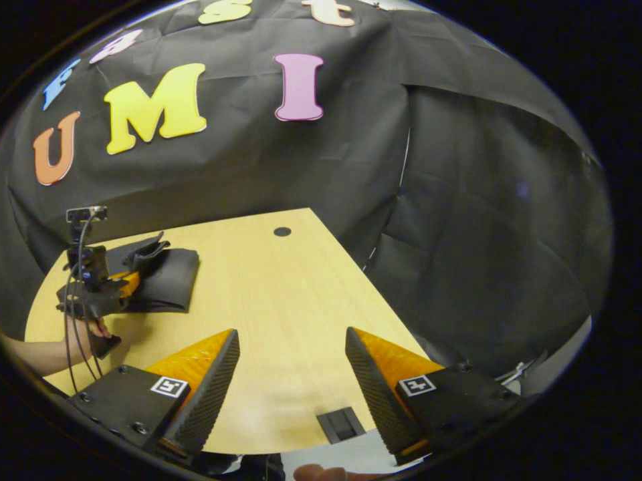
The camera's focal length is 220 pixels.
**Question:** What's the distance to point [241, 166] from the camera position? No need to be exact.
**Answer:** Around 24 in.

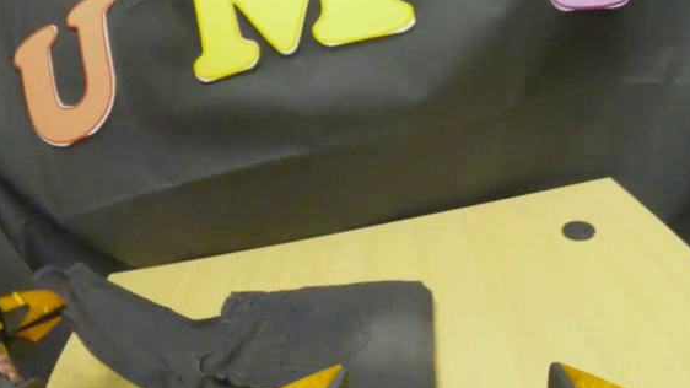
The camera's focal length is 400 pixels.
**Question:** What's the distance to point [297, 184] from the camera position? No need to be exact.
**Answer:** Around 27 in.

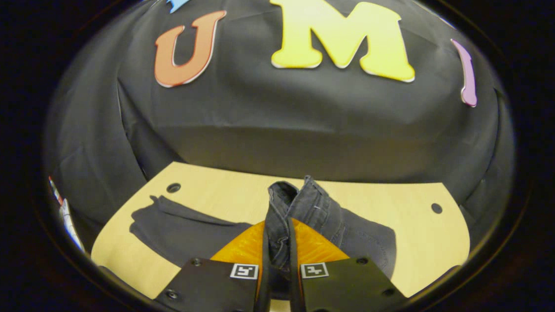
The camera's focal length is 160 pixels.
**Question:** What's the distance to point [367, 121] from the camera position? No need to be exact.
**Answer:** Around 13 in.

